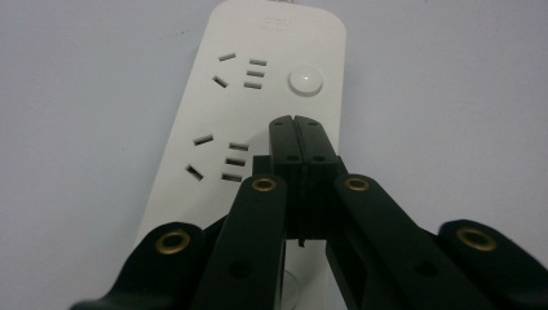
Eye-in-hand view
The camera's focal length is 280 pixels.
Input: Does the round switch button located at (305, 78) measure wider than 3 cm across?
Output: no
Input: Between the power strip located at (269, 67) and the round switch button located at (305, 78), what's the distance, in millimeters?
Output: 17 mm
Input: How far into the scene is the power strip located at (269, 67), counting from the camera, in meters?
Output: 0.127 m
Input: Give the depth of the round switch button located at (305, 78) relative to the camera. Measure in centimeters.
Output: 12.4 cm
